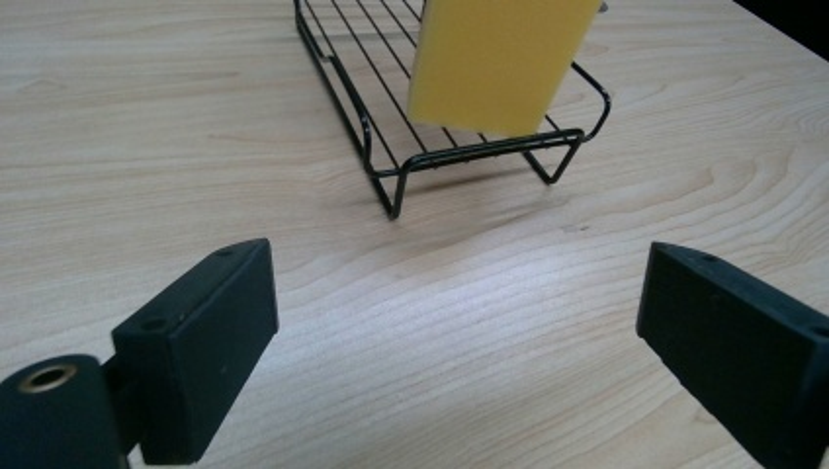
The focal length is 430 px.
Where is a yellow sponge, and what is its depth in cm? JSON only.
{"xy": [495, 43], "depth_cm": 18.7}
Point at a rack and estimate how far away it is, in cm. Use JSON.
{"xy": [358, 34], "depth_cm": 32.7}
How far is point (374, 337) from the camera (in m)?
0.184
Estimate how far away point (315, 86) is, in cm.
28.0
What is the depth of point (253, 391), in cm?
16.2
